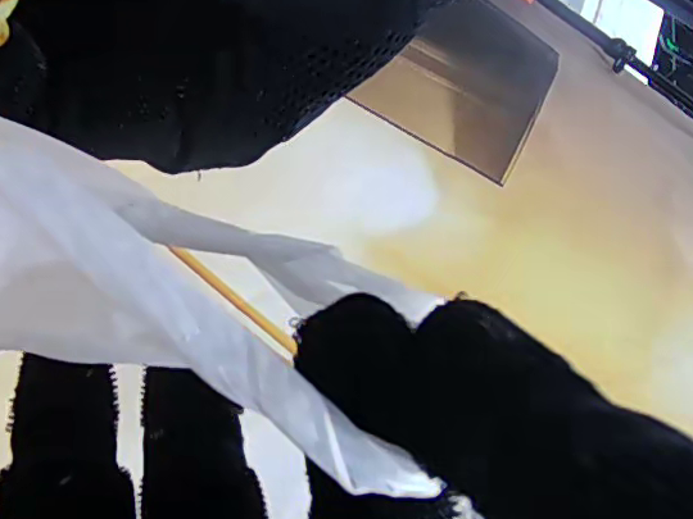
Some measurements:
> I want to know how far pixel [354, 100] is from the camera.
about 27.1in
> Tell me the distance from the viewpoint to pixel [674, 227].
about 30.0in
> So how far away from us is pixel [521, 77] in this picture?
about 31.6in
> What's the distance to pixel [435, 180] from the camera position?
about 26.3in
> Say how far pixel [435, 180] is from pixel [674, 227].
about 10.6in
